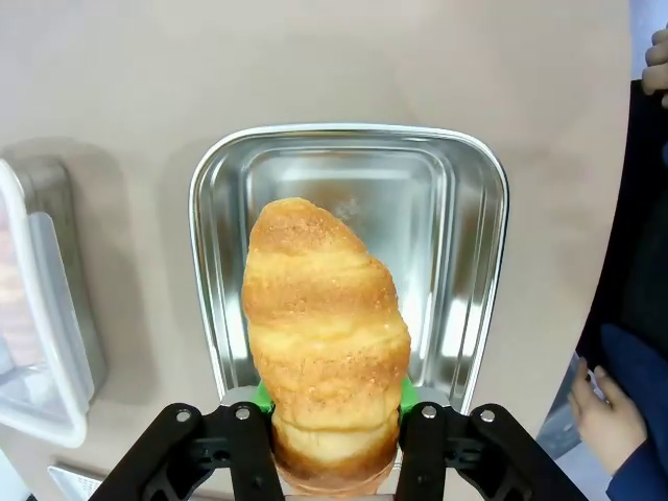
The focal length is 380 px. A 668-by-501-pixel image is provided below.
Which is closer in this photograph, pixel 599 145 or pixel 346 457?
pixel 346 457

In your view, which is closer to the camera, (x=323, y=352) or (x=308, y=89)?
(x=323, y=352)

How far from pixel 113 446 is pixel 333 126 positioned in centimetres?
32.4

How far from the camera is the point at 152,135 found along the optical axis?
17.9cm

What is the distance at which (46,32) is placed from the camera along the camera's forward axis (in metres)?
0.150

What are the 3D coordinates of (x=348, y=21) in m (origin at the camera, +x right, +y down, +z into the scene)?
(0.006, -0.117, 0.161)

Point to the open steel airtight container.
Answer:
[350,139]

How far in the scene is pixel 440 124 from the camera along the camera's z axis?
18.1 cm

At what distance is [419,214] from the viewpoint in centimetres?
19.5

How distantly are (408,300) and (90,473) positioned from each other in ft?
1.202

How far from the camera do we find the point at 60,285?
0.164 meters

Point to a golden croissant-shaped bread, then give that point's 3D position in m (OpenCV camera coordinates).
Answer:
(326, 334), at (-0.002, 0.020, 0.097)

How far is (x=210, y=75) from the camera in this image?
17.0 centimetres

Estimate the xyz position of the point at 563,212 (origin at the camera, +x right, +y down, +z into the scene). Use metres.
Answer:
(0.137, -0.027, 0.198)

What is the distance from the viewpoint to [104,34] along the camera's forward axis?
6.15 inches

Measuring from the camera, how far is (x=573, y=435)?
3.052 ft

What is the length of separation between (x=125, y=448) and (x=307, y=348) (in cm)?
28.7

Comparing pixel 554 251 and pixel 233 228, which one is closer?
pixel 233 228

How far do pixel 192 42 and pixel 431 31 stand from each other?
122mm
